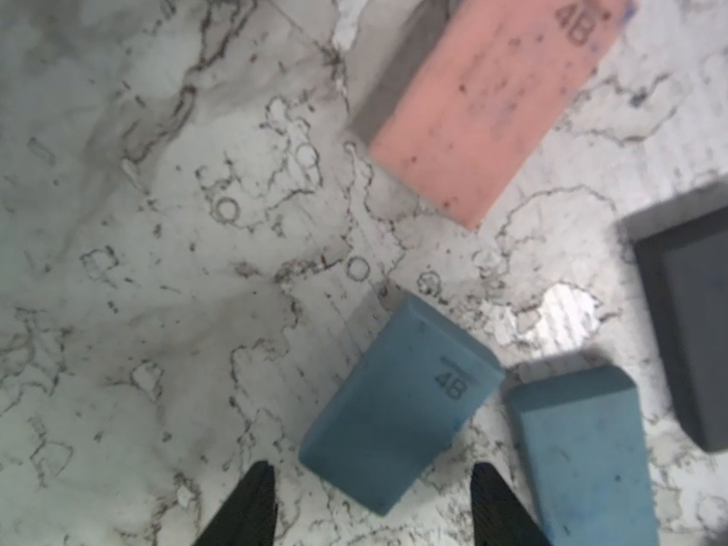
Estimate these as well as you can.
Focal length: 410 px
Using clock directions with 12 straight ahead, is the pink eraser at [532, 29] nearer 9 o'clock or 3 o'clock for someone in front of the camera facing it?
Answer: 9 o'clock
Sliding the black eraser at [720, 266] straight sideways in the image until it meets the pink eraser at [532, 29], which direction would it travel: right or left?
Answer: left
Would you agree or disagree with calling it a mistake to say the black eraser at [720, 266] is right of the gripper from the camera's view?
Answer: disagree
